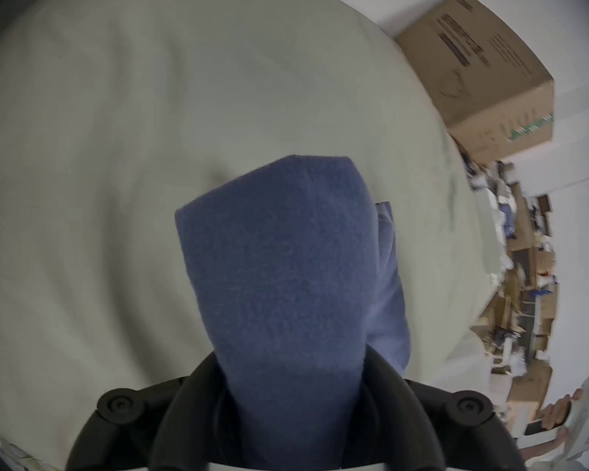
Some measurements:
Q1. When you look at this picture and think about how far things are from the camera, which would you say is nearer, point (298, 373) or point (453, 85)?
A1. point (298, 373)

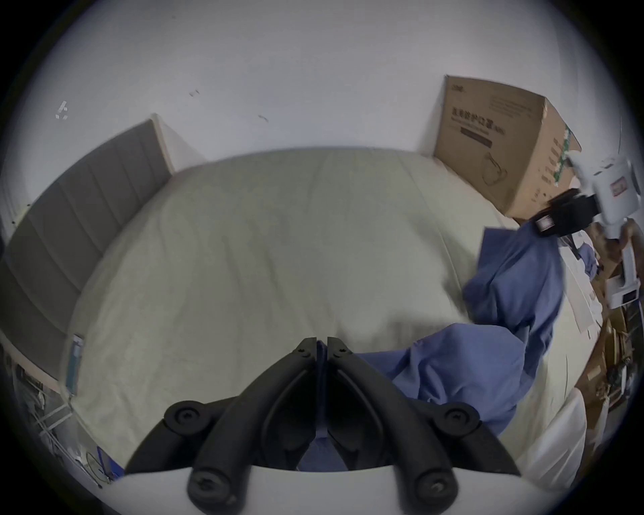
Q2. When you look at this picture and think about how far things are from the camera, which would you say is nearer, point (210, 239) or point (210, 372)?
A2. point (210, 372)

